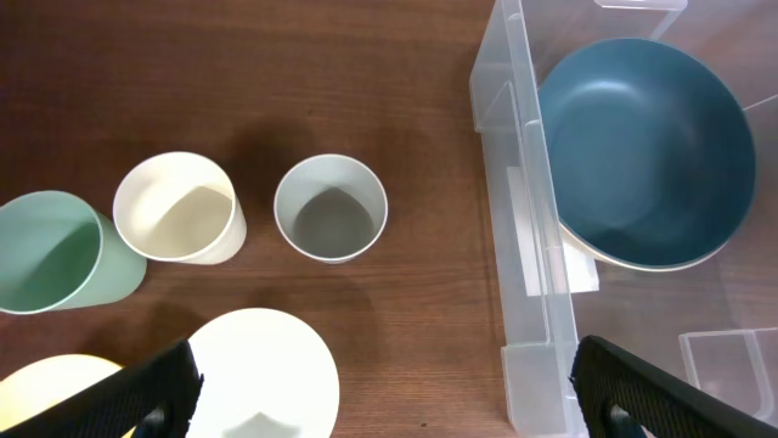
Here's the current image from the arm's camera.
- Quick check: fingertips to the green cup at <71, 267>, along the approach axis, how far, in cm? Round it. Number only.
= 19
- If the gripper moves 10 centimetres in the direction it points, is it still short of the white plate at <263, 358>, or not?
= yep
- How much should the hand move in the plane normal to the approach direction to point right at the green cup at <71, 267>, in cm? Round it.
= left: 25, then down: 10
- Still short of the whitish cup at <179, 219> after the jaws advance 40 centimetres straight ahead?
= nope
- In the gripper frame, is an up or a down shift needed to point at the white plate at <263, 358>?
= down
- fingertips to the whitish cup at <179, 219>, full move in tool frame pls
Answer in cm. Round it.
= left: 18, then down: 7, then forward: 22
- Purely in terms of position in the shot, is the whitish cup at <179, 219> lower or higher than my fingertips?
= higher
